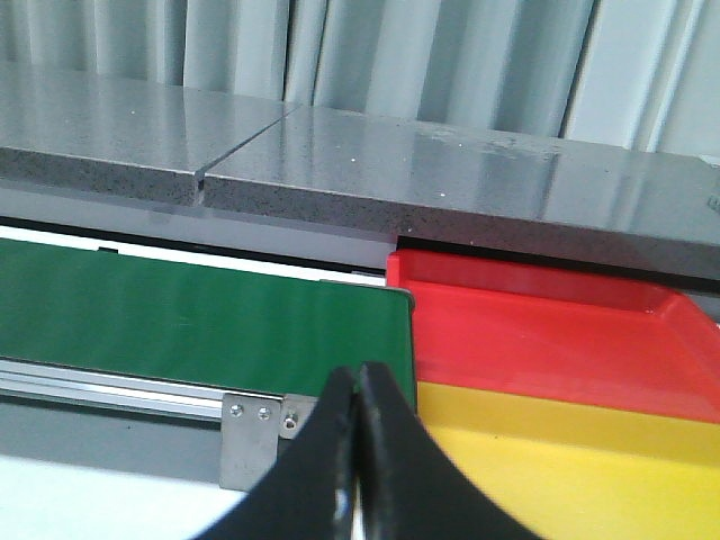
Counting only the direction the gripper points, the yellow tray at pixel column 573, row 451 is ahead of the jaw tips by 9 in.
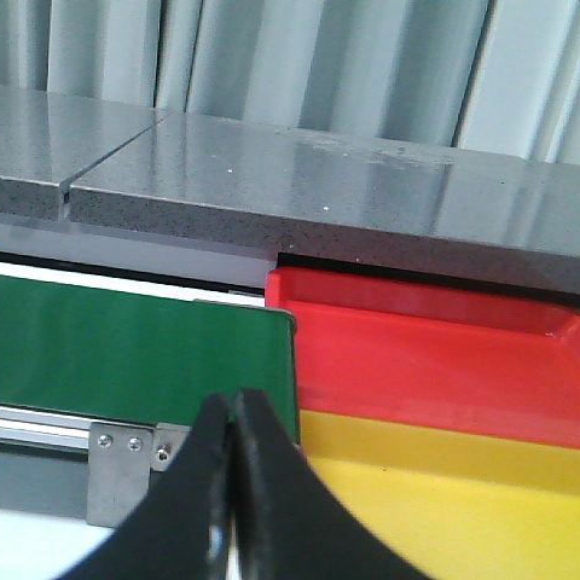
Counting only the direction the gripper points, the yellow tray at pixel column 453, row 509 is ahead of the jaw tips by 8 in.
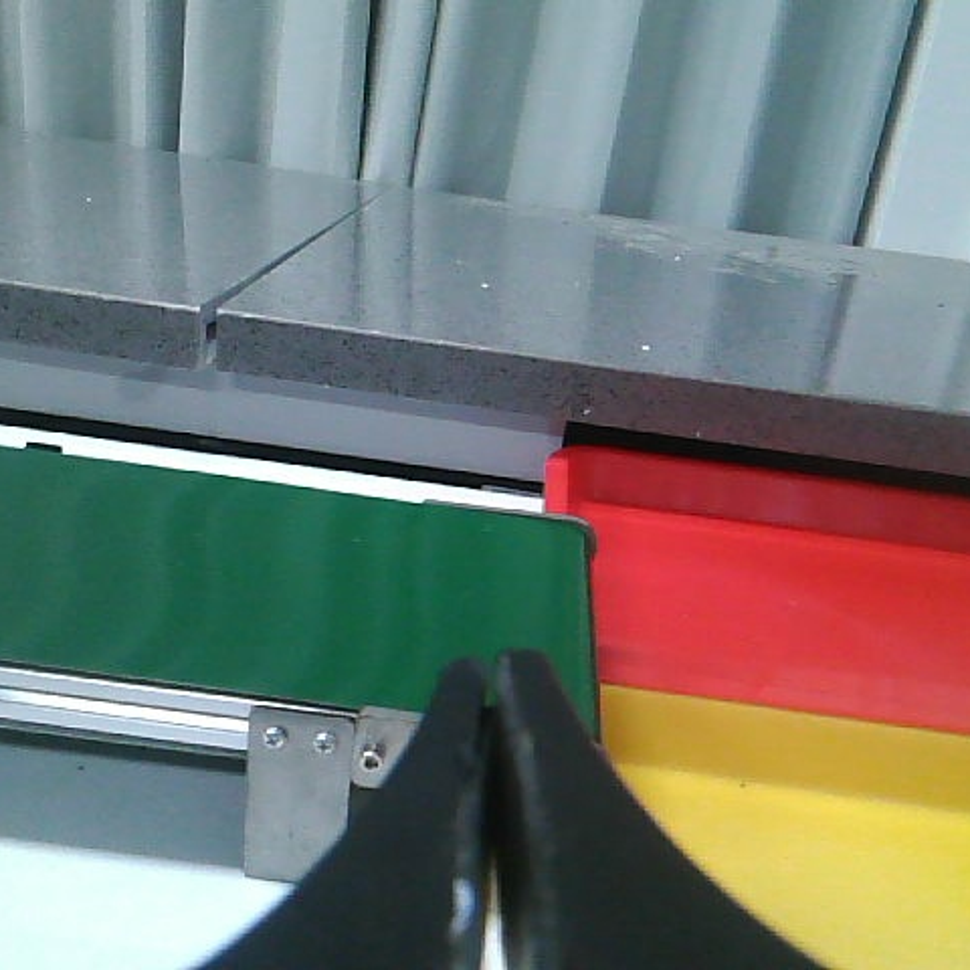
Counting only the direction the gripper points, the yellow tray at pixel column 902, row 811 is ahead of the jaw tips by 9 in.
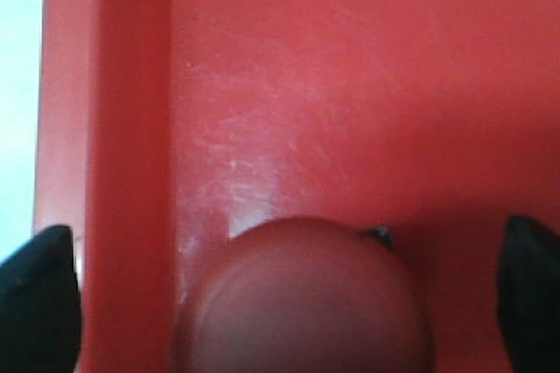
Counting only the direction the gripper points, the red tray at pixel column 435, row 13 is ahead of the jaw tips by 3 in.
